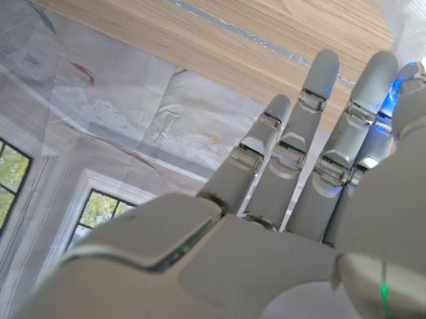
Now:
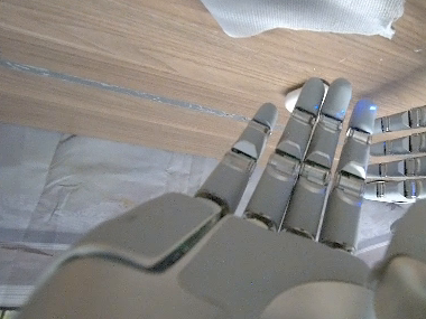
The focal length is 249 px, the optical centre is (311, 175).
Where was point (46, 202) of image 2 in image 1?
[157, 123]
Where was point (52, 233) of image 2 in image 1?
[156, 150]
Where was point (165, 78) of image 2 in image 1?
[277, 21]
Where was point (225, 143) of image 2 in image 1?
hidden
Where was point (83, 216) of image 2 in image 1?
[181, 142]
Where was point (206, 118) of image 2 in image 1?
[302, 71]
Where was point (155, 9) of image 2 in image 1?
out of view
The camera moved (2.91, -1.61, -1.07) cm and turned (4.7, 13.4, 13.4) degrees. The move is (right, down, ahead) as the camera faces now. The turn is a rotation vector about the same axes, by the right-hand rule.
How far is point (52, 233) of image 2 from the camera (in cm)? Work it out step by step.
In image 1: (156, 150)
Lens distortion: small, but non-square pixels can throw off triangulation
Depth ≈ 45.2 cm
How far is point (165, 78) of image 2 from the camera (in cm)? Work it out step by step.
In image 1: (277, 21)
Lens distortion: small, but non-square pixels can throw off triangulation
Depth ≈ 28.2 cm
